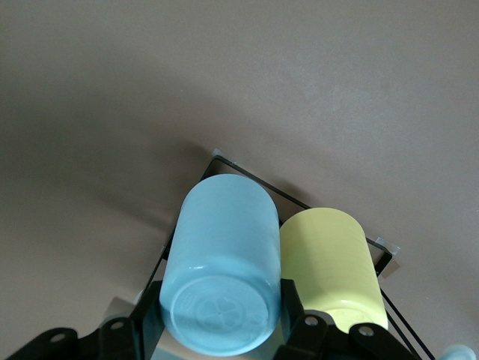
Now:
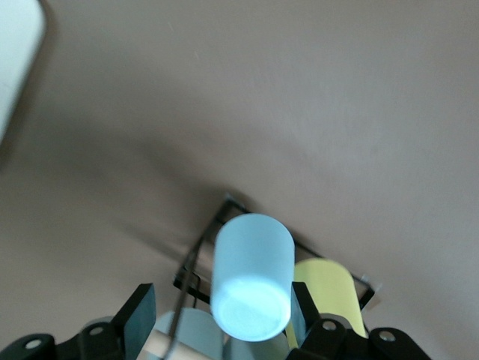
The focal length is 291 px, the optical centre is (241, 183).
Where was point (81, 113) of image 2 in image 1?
[41, 63]
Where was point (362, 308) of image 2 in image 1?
[378, 275]
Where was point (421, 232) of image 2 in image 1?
[444, 184]
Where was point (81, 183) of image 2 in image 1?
[50, 147]
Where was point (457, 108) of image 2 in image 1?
out of view
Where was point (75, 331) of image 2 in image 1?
[62, 315]
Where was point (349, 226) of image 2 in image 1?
[360, 181]
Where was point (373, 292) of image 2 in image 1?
[390, 257]
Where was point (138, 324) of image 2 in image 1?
on the gripper
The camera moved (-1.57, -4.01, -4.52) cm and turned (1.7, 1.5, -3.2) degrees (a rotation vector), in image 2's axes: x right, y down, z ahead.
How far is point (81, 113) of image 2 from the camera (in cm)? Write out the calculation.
Match in image 1: (41, 63)
Lens distortion: small
Corrected for the turn = (41, 63) rotated by (-1.7, -1.5, 3.2) degrees = (39, 60)
Parallax in y = 60 - 113 = -53 px
Pixels from centre = 60 - 183 = -123 px
Depth = (focal length * move down - pixels from centre * move ahead) / parallax = (291 * (-4.01) - (-123) * (-4.52)) / (-53) = (-1166.91 - 555.96) / (-53) = -1722.87 / (-53) = 32.5 cm
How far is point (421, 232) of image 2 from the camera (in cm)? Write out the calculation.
Match in image 1: (444, 184)
Lens distortion: small
Corrected for the turn = (444, 184) rotated by (-1.7, -1.5, 3.2) degrees = (432, 203)
Parallax in y = 203 - 232 = -29 px
Pixels from centre = 203 - 183 = 20 px
Depth = (focal length * move down - pixels from centre * move ahead) / parallax = (291 * (-4.01) - 20 * (-4.52)) / (-29) = (-1166.91 - (-90.4)) / (-29) = -1076.51 / (-29) = 37.1 cm
